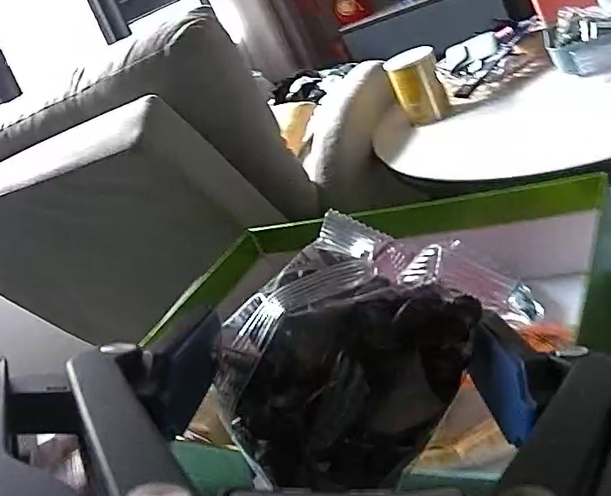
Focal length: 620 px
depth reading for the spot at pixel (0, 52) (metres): 1.520
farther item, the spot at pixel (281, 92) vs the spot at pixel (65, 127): spot at pixel (281, 92)
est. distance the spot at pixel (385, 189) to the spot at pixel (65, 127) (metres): 0.536
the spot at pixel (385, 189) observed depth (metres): 1.050
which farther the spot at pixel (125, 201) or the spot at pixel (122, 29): spot at pixel (122, 29)
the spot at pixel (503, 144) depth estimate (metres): 0.826
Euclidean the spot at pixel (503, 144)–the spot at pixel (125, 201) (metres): 0.507
